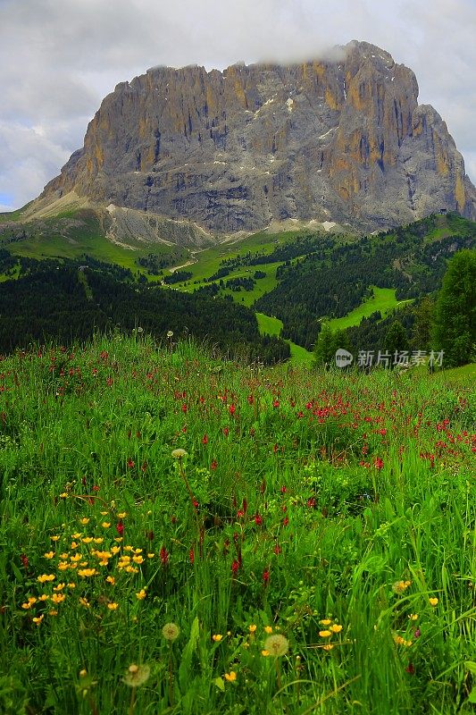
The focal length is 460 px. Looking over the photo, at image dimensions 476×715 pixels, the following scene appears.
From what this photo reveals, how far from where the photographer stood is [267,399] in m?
7.56

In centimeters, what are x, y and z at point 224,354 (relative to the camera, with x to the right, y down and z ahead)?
(-36, -8, 1223)

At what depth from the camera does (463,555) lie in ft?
11.0

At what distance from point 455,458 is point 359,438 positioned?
1.46 meters

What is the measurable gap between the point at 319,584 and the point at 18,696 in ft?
5.94

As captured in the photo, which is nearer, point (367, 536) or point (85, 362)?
point (367, 536)

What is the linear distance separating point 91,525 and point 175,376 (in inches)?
207

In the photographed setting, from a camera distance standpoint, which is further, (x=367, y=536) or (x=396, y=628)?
(x=367, y=536)

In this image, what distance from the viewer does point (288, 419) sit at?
7098 millimetres

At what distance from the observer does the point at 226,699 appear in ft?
7.45

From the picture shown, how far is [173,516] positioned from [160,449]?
1.63m

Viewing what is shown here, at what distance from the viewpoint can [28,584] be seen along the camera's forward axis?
2912mm

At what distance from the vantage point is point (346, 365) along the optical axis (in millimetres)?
14727

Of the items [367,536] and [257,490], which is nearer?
[367,536]

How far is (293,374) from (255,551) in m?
7.89

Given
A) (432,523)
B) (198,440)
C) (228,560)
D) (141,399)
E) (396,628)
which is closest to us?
(396,628)

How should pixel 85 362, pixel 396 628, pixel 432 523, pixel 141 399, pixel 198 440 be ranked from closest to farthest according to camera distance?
1. pixel 396 628
2. pixel 432 523
3. pixel 198 440
4. pixel 141 399
5. pixel 85 362

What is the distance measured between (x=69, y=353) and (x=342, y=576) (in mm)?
8480

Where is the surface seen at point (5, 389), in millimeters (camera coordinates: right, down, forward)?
(-3758, 513, 7367)

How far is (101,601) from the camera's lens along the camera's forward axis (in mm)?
2371

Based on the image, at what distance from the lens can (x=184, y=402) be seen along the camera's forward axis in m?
7.29

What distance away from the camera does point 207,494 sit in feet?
14.6

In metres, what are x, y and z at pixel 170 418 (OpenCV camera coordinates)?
(-0.97, 0.87, 6.50)
